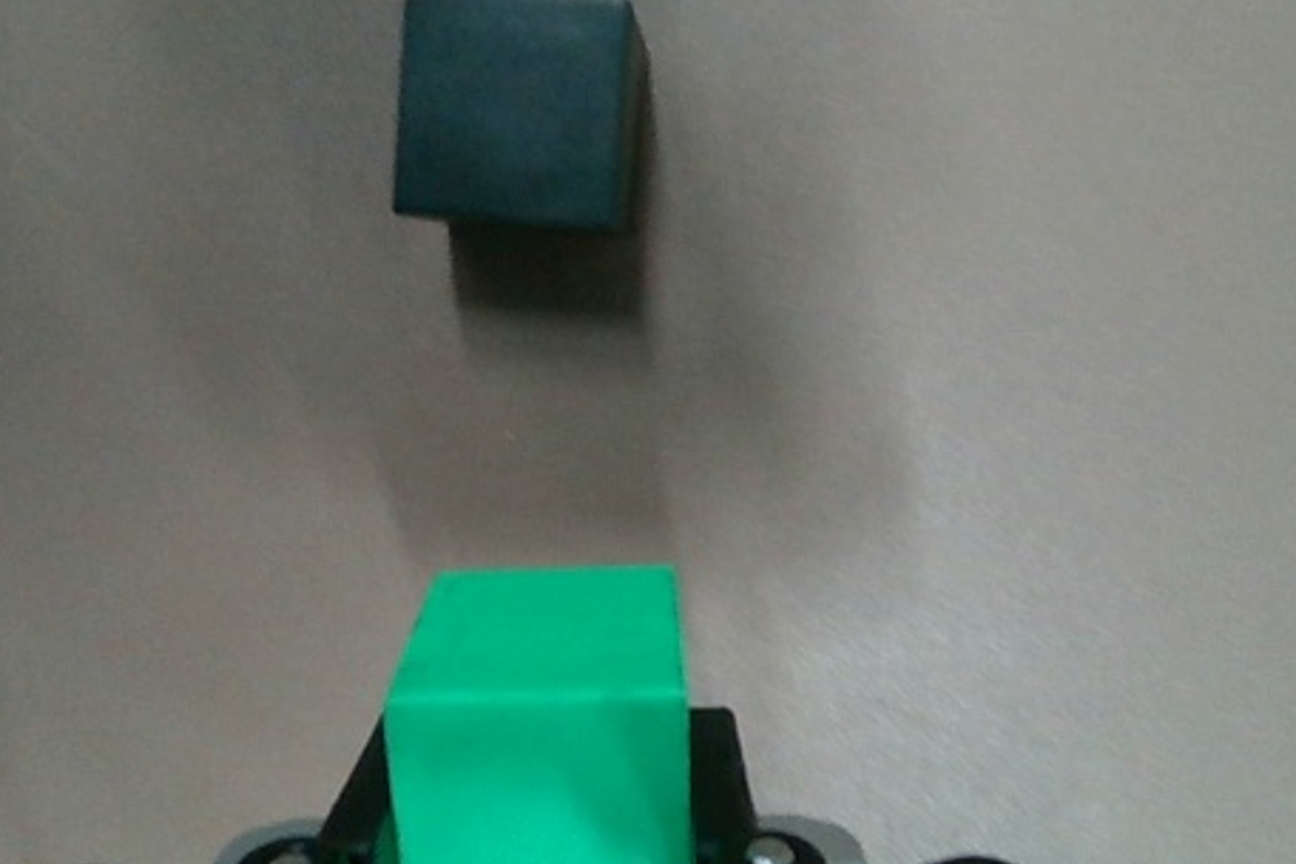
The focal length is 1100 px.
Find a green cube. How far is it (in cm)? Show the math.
Position in the image: (538, 729)
Edge pixels: (391, 767), (689, 757)
Size in the image = √((689 − 391)² + (767 − 757)²) = 298 px
Physical size ≈ 3.4 cm
Depth = focal length × physical size / size in the image = 1100 × 3.4 / 298 = 12.6 cm
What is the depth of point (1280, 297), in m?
0.193
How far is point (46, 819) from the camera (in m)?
0.220
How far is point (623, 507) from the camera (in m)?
0.205
